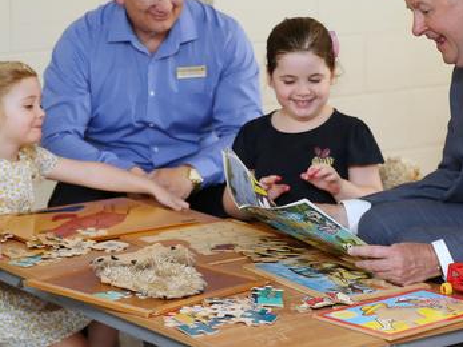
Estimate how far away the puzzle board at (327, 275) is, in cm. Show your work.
Opposite edges: (250, 267), (426, 286)
True span ≈ 35.5 cm
Span in the image = √((426 - 250)² + (286 - 267)²) = 177 px
Focal length ≈ 1310 px
Distance = focal length · true span / span in the image = 1310 · 35.5 / 177 = 262.7 cm
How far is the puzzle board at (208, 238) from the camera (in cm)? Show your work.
Opposite edges: (134, 235), (300, 252)
True span ≈ 37.5 cm
Span in the image = √((300 - 134)² + (252 - 235)²) = 167 px
Distance = focal length · true span / span in the image = 1310 · 37.5 / 167 = 294.2 cm
